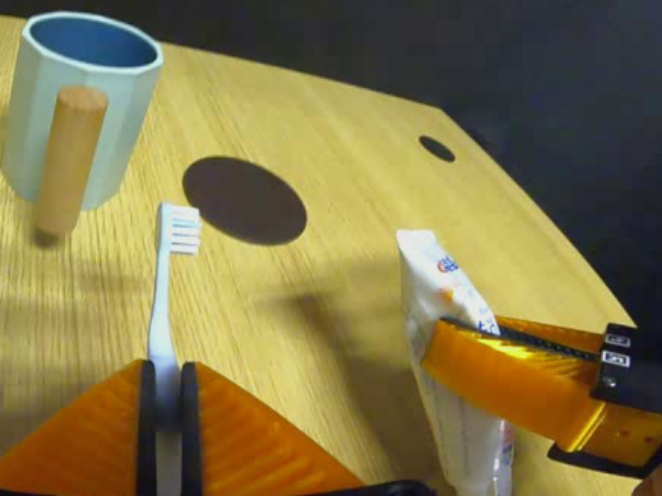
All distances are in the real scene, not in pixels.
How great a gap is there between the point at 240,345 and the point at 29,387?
0.398 ft

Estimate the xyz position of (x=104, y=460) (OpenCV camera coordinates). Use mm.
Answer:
(-42, 54, 87)

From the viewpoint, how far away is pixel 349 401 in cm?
29.0

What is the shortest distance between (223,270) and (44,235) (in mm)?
116

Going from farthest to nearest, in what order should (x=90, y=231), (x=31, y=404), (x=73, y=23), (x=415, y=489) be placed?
(x=90, y=231) > (x=73, y=23) > (x=31, y=404) > (x=415, y=489)

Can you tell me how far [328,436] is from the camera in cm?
26.5

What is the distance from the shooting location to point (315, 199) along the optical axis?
16.36 inches

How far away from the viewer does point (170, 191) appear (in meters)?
0.33

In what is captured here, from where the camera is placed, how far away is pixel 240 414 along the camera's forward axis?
0.12 meters

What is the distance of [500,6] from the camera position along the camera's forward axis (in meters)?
0.57

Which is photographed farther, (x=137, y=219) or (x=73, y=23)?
(x=137, y=219)

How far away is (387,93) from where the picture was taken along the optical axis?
66.1cm

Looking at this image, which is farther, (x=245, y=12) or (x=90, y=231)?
(x=245, y=12)

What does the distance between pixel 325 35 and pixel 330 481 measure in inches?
22.06

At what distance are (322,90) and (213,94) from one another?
6.92 inches

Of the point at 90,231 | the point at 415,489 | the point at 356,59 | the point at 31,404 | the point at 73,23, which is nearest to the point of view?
the point at 415,489

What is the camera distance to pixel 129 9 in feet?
1.35

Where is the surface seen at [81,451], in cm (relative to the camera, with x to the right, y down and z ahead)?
(-4.9, 5.4, 8.8)

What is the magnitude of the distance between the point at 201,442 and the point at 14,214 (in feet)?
0.73

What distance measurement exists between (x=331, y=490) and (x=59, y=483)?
0.05 metres

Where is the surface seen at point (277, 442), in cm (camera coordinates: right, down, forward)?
(-0.9, 5.2, 10.7)

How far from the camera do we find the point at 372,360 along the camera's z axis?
12.71 inches
